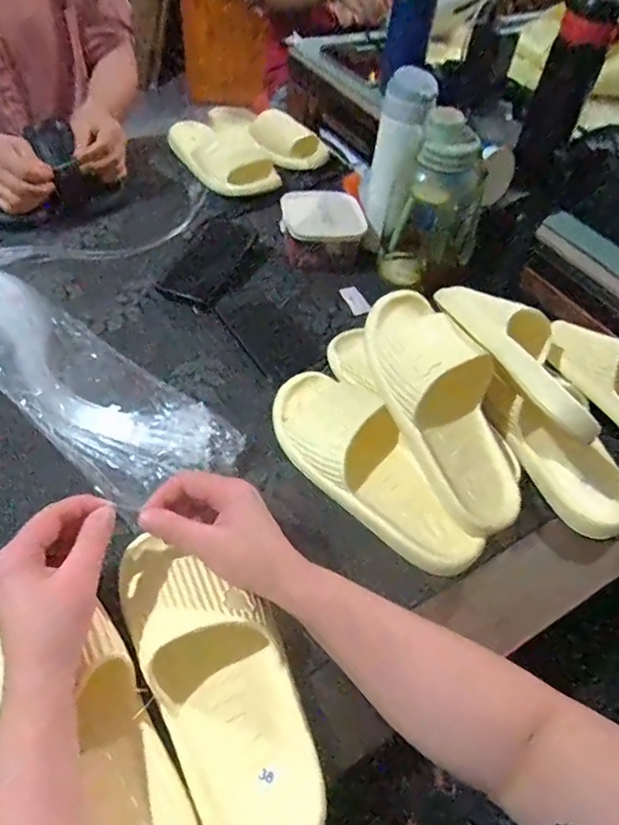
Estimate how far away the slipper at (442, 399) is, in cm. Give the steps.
Edge pixels: (388, 293), (515, 520)
True size across the view ≈ 24.2 cm
Size in the image = sqrt((515 - 388)^2 + (520 - 293)^2) = 260 px
Focal length ≈ 550 px
Distance from the camera = focal length * true size / size in the image = 550 * 24.2 / 260 = 51.2 cm
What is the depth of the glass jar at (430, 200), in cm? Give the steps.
Edge pixels: (458, 110), (392, 286)
True size across the view ≈ 23.8 cm
Size in the image = sqrt((458 - 392)^2 + (286 - 110)^2) = 188 px
Distance from the camera = focal length * true size / size in the image = 550 * 23.8 / 188 = 69.6 cm
